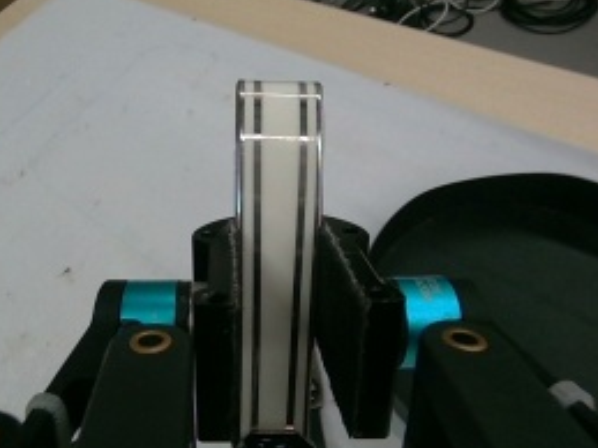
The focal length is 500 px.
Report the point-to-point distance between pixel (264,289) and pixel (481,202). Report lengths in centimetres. 23.3 cm
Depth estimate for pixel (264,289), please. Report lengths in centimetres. 9.7 cm
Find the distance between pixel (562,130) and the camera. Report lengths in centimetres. 36.1 cm
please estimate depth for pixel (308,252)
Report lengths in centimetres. 9.8 cm
